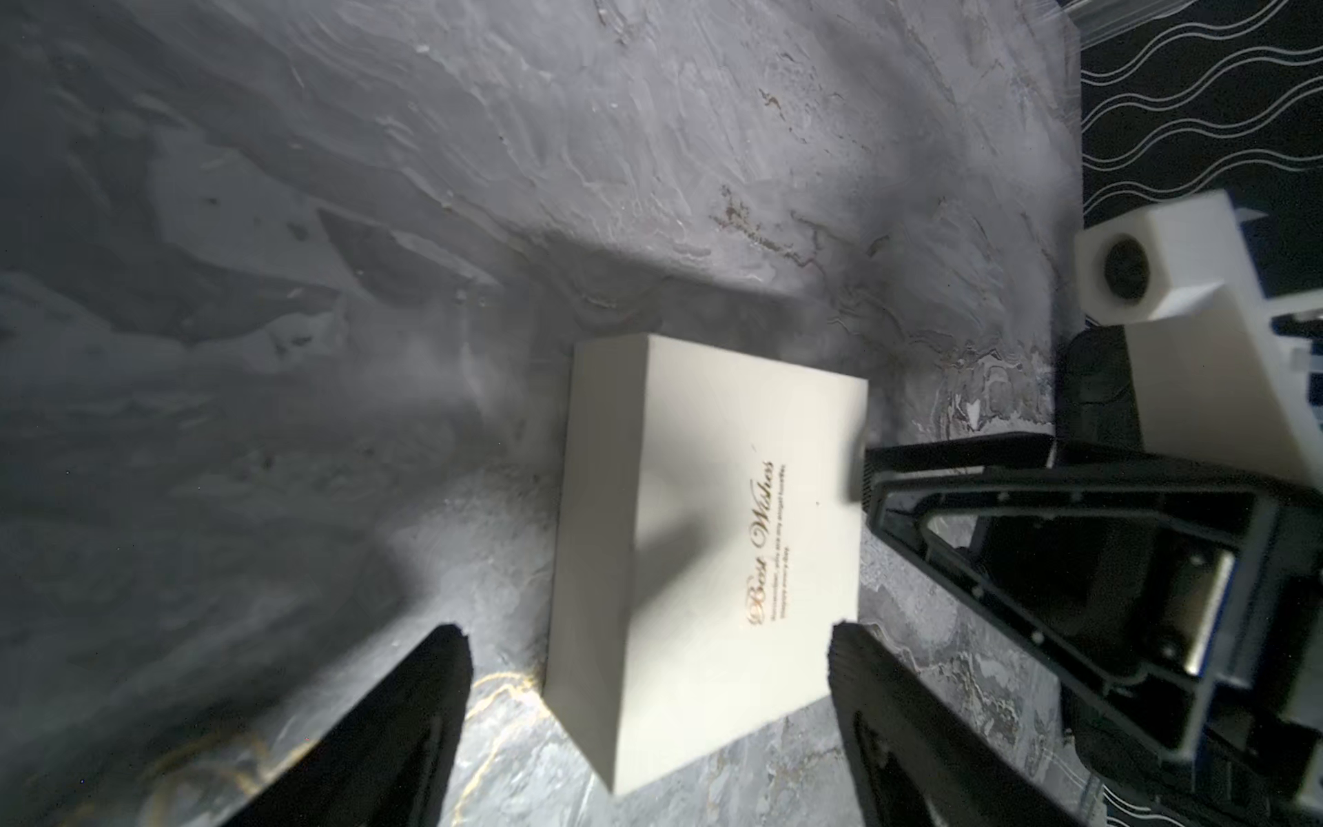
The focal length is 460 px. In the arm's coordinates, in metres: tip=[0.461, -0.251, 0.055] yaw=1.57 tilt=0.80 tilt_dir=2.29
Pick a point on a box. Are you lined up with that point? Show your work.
Box: pixel (715, 536)
Going straight down, the gripper lands at: (636, 642)
Gap right in the picture ≈ 0.023 m
Gap up in the picture ≈ 0.018 m
Picture right, in the arm's axes = (cos(yaw), sin(yaw)) = (cos(1.57), sin(1.57)) = (0.001, 1.000)
Picture up, in the arm's axes = (-sin(yaw), cos(yaw)) = (-1.000, 0.001)
Move = gap right × picture right + gap up × picture up = 0.023 × (0.001, 1.000) + 0.018 × (-1.000, 0.001) = (-0.018, 0.023) m
New position = tip + move = (0.461, -0.251) + (-0.018, 0.023) = (0.443, -0.228) m
Length of the move = √((-0.018)² + 0.023²) = 0.029 m
Lined up (within 0.02 m)? 0.029 ≥ 0.02, so no
